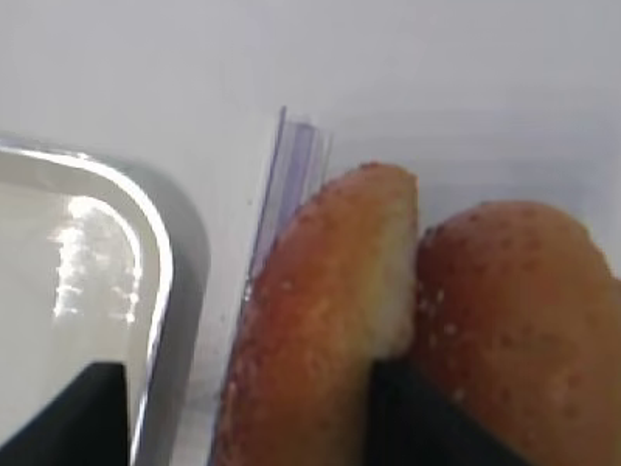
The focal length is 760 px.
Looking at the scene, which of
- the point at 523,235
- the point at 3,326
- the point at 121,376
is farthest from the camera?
the point at 3,326

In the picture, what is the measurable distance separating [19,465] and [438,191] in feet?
0.52

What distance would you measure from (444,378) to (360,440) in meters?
0.03

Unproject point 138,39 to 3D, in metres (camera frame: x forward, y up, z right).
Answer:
(0.218, 0.056, -0.050)

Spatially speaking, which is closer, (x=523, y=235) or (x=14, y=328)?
(x=523, y=235)

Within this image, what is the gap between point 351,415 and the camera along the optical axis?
119 millimetres

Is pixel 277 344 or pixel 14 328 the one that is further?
pixel 14 328

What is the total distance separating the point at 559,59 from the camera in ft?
0.70

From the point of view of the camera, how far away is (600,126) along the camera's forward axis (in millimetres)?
213

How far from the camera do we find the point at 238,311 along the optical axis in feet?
0.71

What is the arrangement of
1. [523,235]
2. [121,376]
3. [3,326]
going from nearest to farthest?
1. [121,376]
2. [523,235]
3. [3,326]

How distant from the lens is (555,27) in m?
0.21

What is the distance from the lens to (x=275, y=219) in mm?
218

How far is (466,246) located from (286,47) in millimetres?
95

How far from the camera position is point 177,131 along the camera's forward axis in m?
0.22

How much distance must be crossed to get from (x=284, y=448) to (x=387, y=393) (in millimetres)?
24

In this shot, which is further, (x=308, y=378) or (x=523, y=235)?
(x=523, y=235)

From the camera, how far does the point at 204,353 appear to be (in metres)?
0.21

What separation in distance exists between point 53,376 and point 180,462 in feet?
0.15

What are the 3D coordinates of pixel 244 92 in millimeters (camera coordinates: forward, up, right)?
(219, 41, -19)

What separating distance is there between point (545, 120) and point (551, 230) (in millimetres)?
77

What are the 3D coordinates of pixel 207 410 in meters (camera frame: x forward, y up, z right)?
(0.217, -0.052, -0.030)

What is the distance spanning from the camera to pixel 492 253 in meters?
0.15
